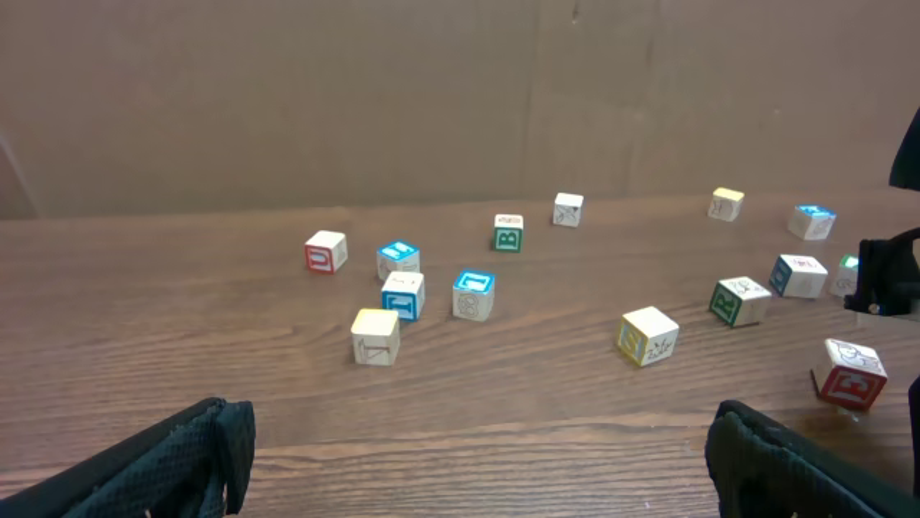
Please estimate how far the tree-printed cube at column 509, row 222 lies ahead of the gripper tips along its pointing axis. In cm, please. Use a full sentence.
Projected onto the approach axis, the distance from the fingertips to the tree-printed cube at column 509, row 222 comes to 40.0 centimetres.
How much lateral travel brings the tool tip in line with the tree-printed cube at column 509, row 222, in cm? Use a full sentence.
The lateral move that lines the hand up with the tree-printed cube at column 509, row 222 is 5.2 centimetres to the right.
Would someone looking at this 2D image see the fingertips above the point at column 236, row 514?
Yes.
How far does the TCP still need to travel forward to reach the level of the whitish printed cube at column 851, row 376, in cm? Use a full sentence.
In the gripper's forward direction, the gap from the tips to the whitish printed cube at column 851, row 376 measures 17.7 centimetres.
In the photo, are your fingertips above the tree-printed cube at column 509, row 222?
No.
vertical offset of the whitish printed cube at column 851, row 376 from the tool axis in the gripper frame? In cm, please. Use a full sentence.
The up/down offset of the whitish printed cube at column 851, row 376 from the tool axis, in the gripper's frame, is 13.6 centimetres down.
